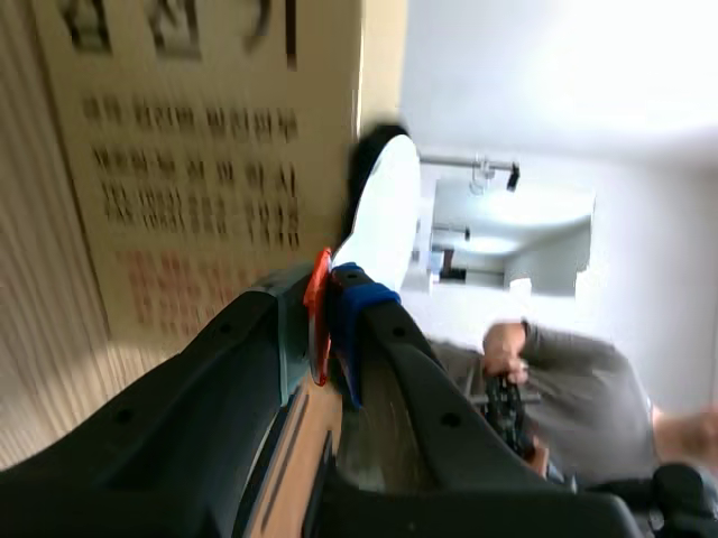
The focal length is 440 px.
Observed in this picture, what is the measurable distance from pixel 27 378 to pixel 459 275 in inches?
100.04

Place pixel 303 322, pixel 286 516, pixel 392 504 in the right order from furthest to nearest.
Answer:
1. pixel 286 516
2. pixel 303 322
3. pixel 392 504

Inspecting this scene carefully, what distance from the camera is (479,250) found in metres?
2.62

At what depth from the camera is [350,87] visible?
0.12 m

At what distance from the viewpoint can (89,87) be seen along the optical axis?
0.14 meters

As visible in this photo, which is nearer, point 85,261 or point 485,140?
point 85,261

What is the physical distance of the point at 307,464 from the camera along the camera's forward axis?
2.111 feet

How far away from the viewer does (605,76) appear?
5.300 feet

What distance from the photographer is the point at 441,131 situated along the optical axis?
2.30 metres

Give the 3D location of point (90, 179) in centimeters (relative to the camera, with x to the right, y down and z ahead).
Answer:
(-9.9, -3.1, 15.5)

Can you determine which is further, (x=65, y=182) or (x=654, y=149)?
(x=654, y=149)

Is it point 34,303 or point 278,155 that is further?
point 34,303

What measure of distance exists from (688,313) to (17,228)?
270.2cm

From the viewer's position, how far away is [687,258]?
2.21 meters

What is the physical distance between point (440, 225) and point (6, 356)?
8.446 feet

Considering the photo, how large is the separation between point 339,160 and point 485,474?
3.90 inches

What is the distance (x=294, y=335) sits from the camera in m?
0.11

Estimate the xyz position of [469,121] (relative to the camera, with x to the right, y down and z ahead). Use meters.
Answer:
(0.509, -0.709, 2.143)

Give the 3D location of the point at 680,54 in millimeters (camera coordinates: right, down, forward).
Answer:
(1046, -705, 1437)

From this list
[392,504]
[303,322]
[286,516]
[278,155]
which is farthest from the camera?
[286,516]

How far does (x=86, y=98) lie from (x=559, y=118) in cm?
215.3

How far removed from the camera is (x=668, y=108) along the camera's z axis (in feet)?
5.70

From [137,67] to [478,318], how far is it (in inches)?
93.98
